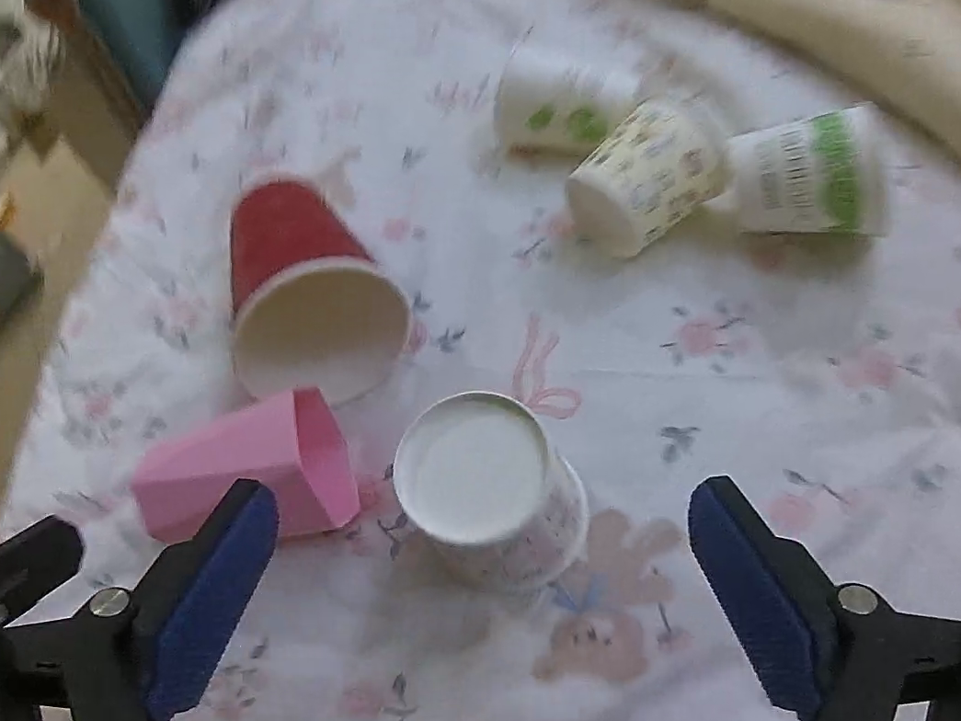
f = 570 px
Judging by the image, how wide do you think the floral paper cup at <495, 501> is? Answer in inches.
I'd estimate 2.0 inches.
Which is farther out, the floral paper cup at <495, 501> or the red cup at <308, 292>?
That would be the red cup.
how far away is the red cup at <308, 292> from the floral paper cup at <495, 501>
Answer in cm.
My estimate is 12.1 centimetres.
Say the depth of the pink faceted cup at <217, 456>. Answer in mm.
I'd say 216 millimetres.
